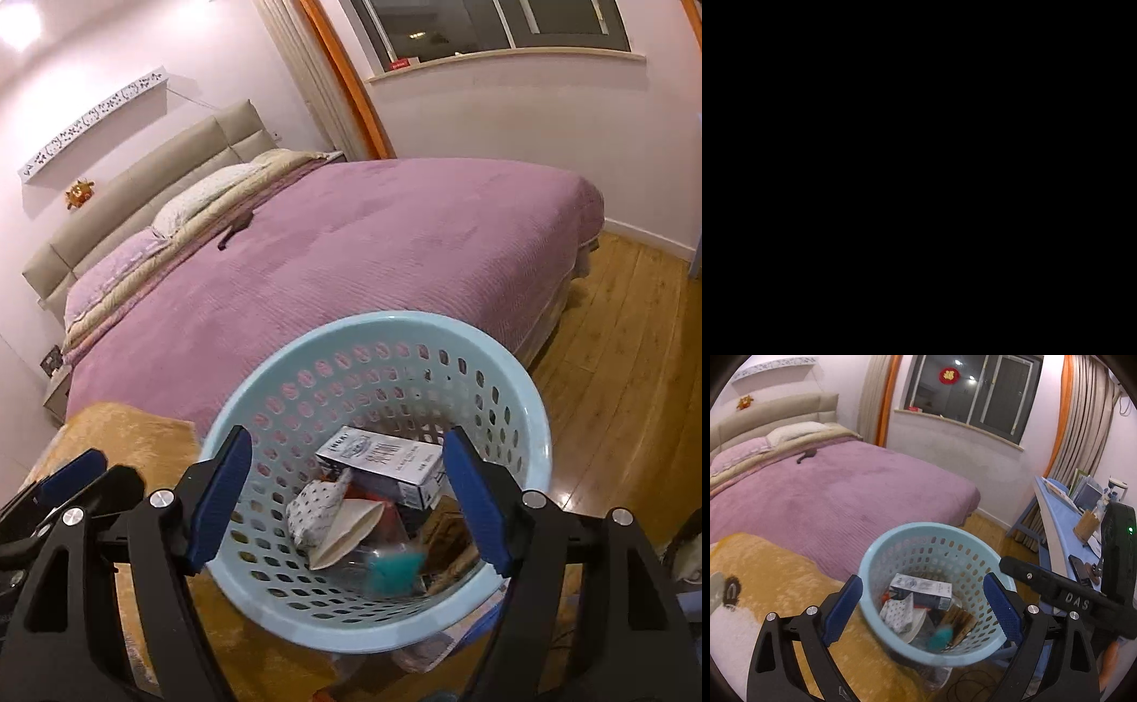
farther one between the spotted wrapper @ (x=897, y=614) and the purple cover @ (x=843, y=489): the purple cover
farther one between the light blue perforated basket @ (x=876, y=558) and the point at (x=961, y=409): the point at (x=961, y=409)
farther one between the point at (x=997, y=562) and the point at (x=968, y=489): the point at (x=968, y=489)
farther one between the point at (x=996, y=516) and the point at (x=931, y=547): the point at (x=996, y=516)
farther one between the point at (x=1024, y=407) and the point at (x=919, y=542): the point at (x=1024, y=407)
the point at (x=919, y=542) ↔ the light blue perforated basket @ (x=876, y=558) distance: 12 cm
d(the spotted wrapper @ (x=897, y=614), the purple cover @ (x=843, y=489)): 64 cm
